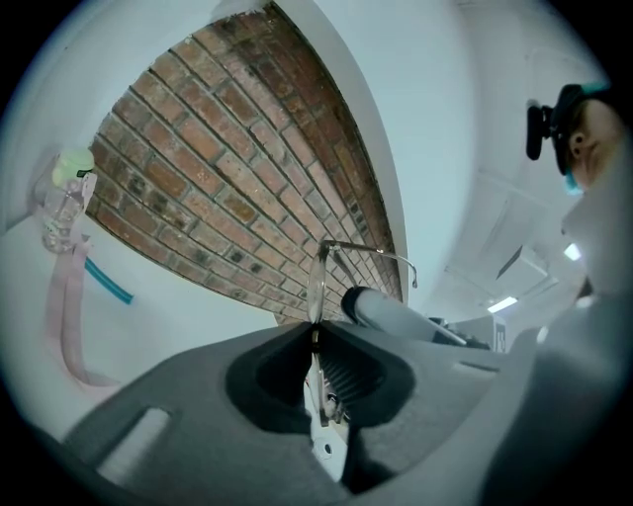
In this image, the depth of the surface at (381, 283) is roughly 45 inches.
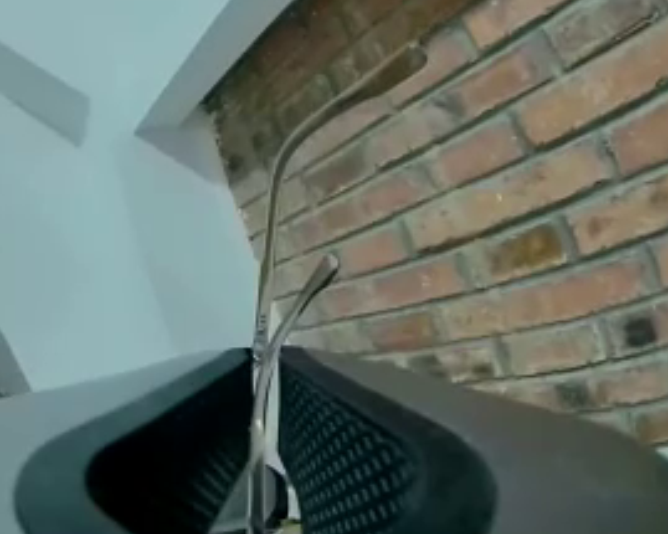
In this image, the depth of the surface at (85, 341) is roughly 21 inches.
